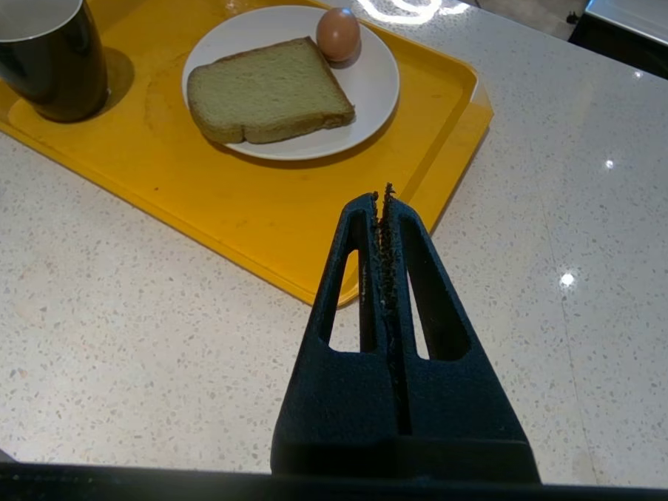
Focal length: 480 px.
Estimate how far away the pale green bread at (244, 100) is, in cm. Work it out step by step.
Actual size ≈ 13.4 cm
Edges: (192, 114), (334, 78)
Size in pixels = sqrt((334 - 192)^2 + (114 - 78)^2) = 146 px
Depth = focal length * actual size / size in pixels = 480 * 13.4 / 146 = 44.1 cm
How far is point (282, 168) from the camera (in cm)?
42.1
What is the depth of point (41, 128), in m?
0.428
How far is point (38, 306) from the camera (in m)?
0.350
